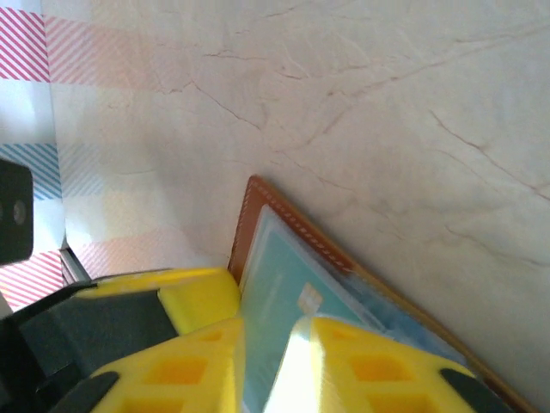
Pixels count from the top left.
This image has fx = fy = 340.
How far away from the viewer does pixel column 365, row 277 sit (centimeters)? Round it. Reply in plain English.
Measured from the camera, pixel column 365, row 277 is 10 centimetres away.
Estimate how far from the lens pixel column 265, row 338 is. [centimeters] Round it. Reply in plain English.
The camera is separated from pixel column 265, row 338 by 14 centimetres.
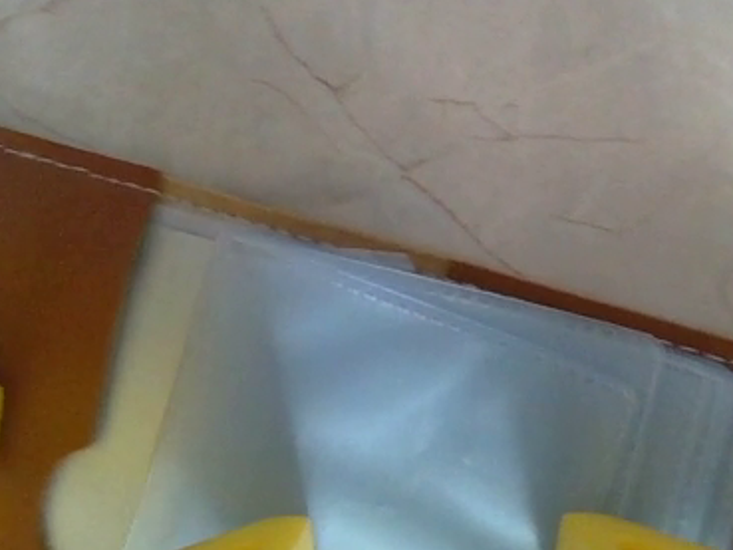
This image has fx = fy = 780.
How far away from the viewer does pixel column 308, row 380 sit (centimeters)? Round it. Reply in plain English.
Measured from the camera, pixel column 308, row 380 is 10 centimetres away.
Estimate how far from the lens pixel column 147, row 189 is. [centimeters] Round it. Reply in plain English.
The camera is separated from pixel column 147, row 189 by 12 centimetres.
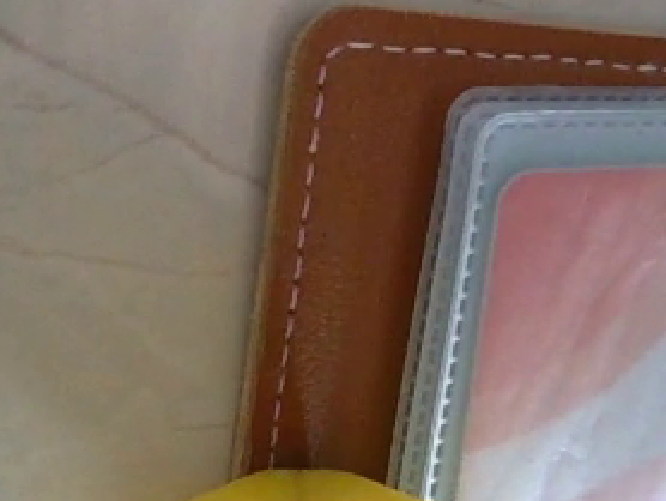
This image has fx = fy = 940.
How far away from the viewer does pixel column 501, row 58 sit (centimeters)? Round it. Reply in plain English.
Measured from the camera, pixel column 501, row 58 is 9 centimetres away.
Estimate how far from the lens pixel column 226, row 379 is. [centimeters] Round it. Reply in plain English.
The camera is separated from pixel column 226, row 379 by 9 centimetres.
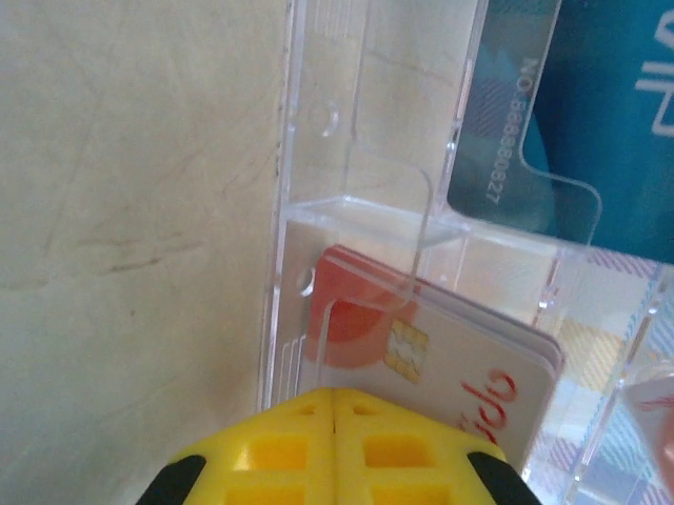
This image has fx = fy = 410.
How far away from the viewer does pixel column 85, row 110 sit (centimeters)? Round it. Reply in plain English.
Measured from the camera, pixel column 85, row 110 is 5 centimetres away.
Estimate how far from the lens pixel column 126, row 184 is. [centimeters] Round it. Reply in plain English.
The camera is separated from pixel column 126, row 184 by 6 centimetres.
